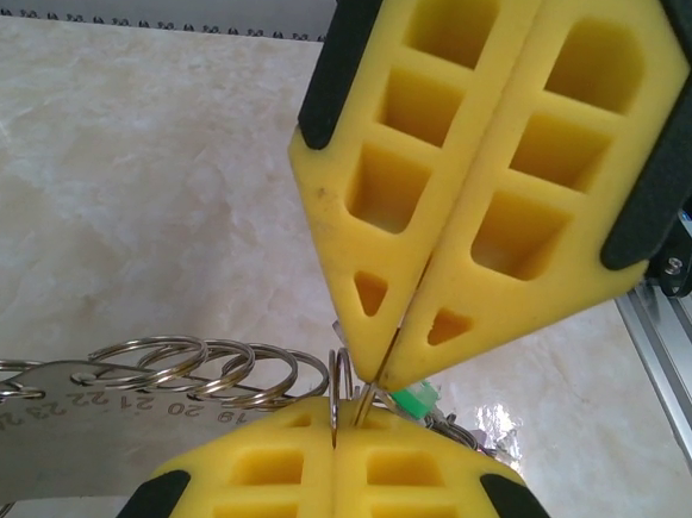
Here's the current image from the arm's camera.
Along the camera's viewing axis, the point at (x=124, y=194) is 0.358 m out.
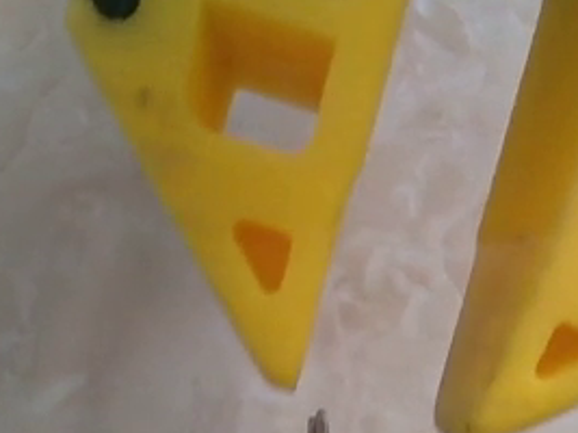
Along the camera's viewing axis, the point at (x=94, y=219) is 0.278 m out.
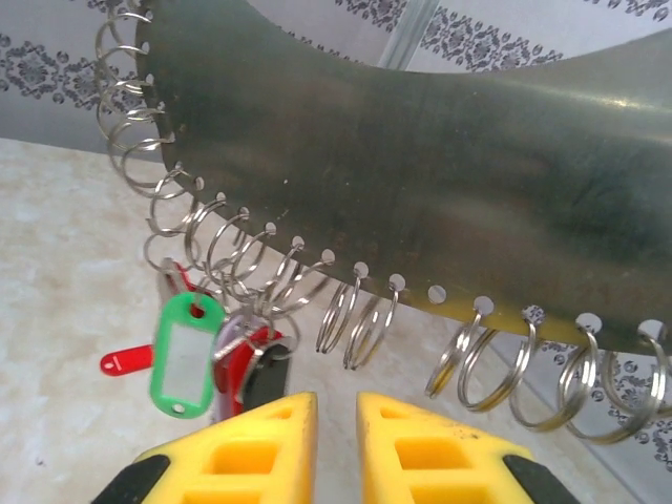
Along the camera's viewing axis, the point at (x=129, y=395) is 0.306 m out.
